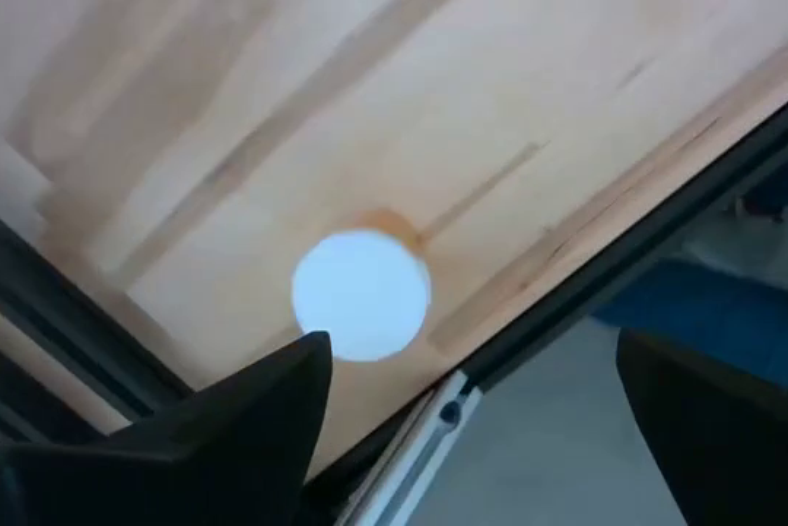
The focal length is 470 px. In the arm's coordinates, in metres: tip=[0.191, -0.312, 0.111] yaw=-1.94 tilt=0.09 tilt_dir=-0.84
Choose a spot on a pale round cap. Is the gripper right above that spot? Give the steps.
Pale round cap: at (361, 279)
Spot straight below the gripper: (441, 243)
Gap right in the image ≈ -0.031 m
Gap up in the image ≈ 0.004 m
Image right, in the arm's axes = (cos(yaw), sin(yaw)) = (cos(-1.94), sin(-1.94)) = (-0.361, -0.933)
Image up, in the arm's axes = (-sin(yaw), cos(yaw)) = (0.933, -0.361)
Move = gap right × image right + gap up × image up = -0.031 × (-0.361, -0.933) + 0.004 × (0.933, -0.361) = (0.015, 0.027) m
Goal = tip + move = (0.191, -0.312) + (0.015, 0.027) = (0.206, -0.285) m
Length of the move = √(0.015² + 0.027²) = 0.031 m
Lined up (within 0.02 m)? 0.031 ≥ 0.02, so no
